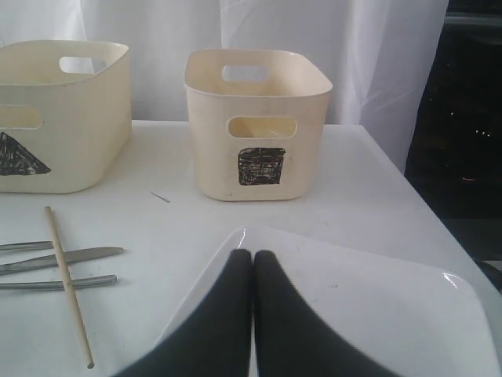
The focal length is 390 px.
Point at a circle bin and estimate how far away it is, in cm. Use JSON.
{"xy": [256, 129], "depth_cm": 63.2}
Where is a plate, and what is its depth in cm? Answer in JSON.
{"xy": [413, 316], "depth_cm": 32.4}
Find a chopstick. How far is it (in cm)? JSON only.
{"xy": [60, 255], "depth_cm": 36.9}
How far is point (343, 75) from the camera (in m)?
0.69
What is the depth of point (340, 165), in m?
0.56
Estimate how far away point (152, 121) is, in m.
0.68
